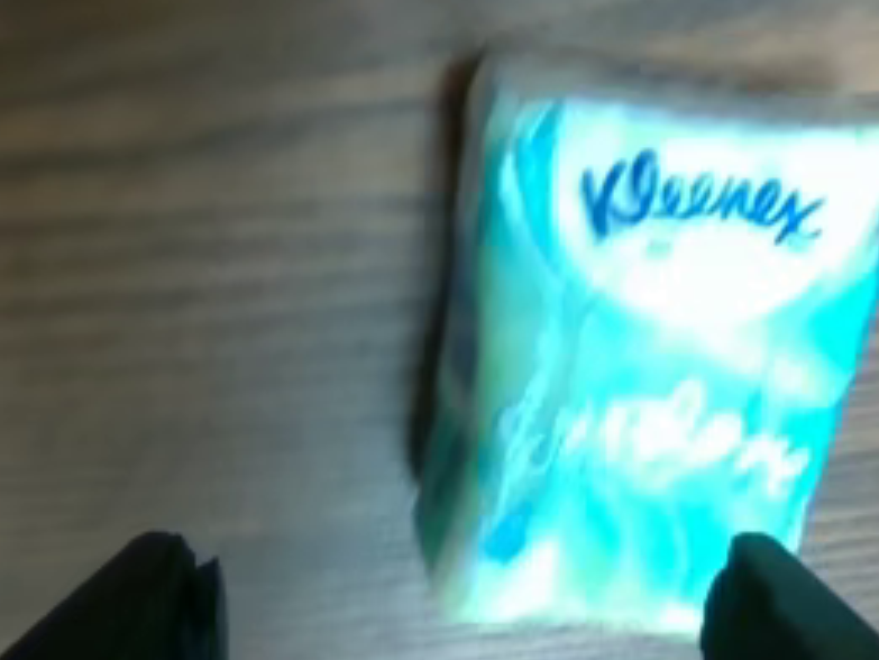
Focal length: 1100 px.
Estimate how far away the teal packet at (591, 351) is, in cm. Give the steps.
Real span ≈ 5.0 cm
Opposite edges: (447, 329), (843, 392)
Span in the image = sqrt((843 - 447)^2 + (392 - 329)^2) = 401 px
Distance = focal length * real span / span in the image = 1100 * 5.0 / 401 = 13.7 cm
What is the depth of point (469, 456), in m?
0.141
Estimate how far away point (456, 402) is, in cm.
14.2
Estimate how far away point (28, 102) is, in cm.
14.7
